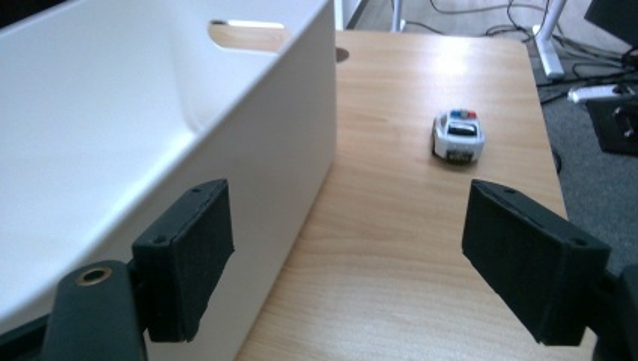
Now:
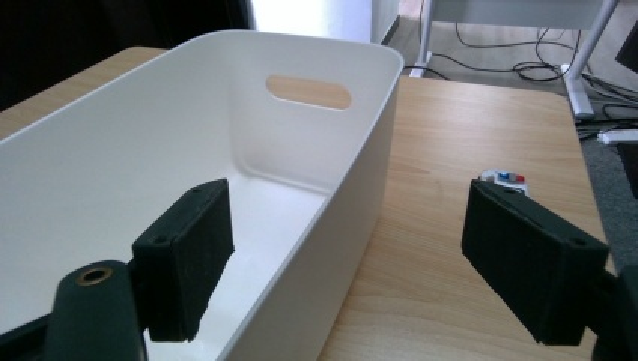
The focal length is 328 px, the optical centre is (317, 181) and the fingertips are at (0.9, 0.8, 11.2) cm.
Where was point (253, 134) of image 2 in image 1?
[201, 90]
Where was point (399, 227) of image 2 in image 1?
[354, 173]
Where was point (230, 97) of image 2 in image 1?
[173, 49]
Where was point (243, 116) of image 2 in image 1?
[189, 71]
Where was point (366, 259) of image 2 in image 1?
[318, 205]
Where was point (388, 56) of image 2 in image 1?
out of view
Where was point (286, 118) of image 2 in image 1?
[233, 68]
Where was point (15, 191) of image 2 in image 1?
out of view
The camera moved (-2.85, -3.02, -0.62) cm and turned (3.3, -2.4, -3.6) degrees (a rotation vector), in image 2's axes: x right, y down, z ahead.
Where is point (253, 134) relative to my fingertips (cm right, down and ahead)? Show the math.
Match in image 1: (201, 90)
Lens distortion: small
Without the rotation = (201, 90) rotated by (-3.3, 2.4, 3.6) degrees = (223, 105)
Parallax in x = 223 − 253 = -30 px
Pixels from centre = 223 − 317 = -94 px
Depth = (focal length × move right − pixels from centre × move ahead) / parallax = (328 × (-2.85) − (-94) × (-0.62)) / (-30) = (-934.8 − 58.28) / (-30) = -993.08 / (-30) = 33.1 cm
Right of the camera = (x − centre x) × depth / focal length = (253 − 317) × 33.1 / 328 = -6.5 cm
Down from the camera = (y − centre y) × depth / focal length = (134 − 181) × 33.1 / 328 = -4.7 cm
From the fingertips = (right, down, depth) − fingertips = (-6.5, -4.7, 33.1) − (0.9, 0.8, 11.2) = (-7.4, -5.5, 21.9) cm
If I closed now, would that point be between the fingertips? no
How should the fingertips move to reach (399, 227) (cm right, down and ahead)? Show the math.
Match in image 1: (354, 173)
Lens distortion: small
Without the rotation = (354, 173) rotated by (-3.3, 2.4, 3.6) degrees = (368, 195)
Parallax in y = 195 − 227 = -32 px
Pixels from centre = 195 − 181 = 14 px
Depth = (focal length × move down − pixels from centre × move ahead) / parallax = (328 × (-3.02) − 14 × (-0.62)) / (-32) = (-990.56 − (-8.68)) / (-32) = -981.88 / (-32) = 30.7 cm
Right of the camera = (x − centre x) × depth / focal length = (399 − 317) × 30.7 / 328 = 7.7 cm
Down from the camera = (y − centre y) × depth / focal length = (227 − 181) × 30.7 / 328 = 4.3 cm
From the fingertips = (right, down, depth) − fingertips = (7.7, 4.3, 30.7) − (0.9, 0.8, 11.2) = (6.8, 3.5, 19.5) cm
If I closed now, would that point be between the fingertips? no
